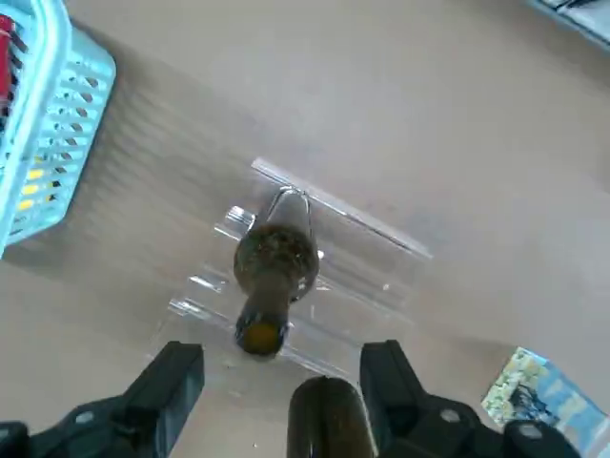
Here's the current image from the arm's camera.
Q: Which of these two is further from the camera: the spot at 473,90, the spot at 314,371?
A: The spot at 314,371.
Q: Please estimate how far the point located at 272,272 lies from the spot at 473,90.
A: ~41.4 centimeters.
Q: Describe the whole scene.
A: Two black gripper fingers reach in from the bottom edge, with a dark cylindrical object between them. In front of them, a dark bottle rests on a clear plastic rack on a greyish-beige surface. A light blue perforated basket sits at the upper left, and a colourful printed item lies at the lower right.
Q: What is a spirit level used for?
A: It is used to check whether a surface is perfectly horizontal or vertical.
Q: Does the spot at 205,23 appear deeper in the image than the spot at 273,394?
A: No.
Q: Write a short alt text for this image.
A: Black gripper fingers near a dark bottle on a transparent rack, seen from above.
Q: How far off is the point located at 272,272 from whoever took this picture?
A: ~26.1 centimeters.
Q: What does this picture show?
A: A robot gripper's view looking down at a dark bottle on a clear plastic rack, with a light blue basket nearby on a plain surface.
